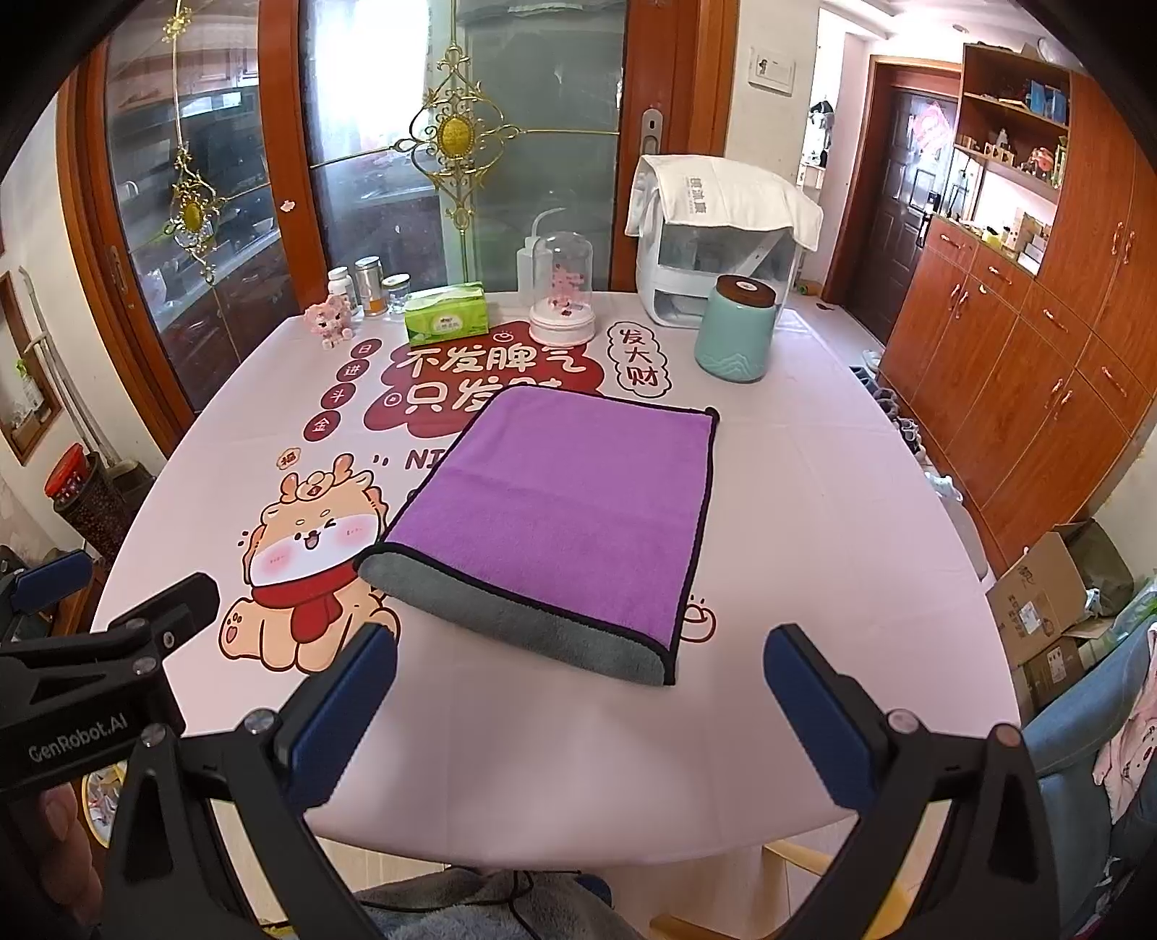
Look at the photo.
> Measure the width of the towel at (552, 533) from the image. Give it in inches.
Around 12 inches
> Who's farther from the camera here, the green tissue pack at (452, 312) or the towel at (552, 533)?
The green tissue pack
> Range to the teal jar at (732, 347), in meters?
Around 0.57 meters
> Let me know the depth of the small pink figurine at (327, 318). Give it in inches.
Around 25 inches
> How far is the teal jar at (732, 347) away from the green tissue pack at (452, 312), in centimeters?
Around 42 centimeters
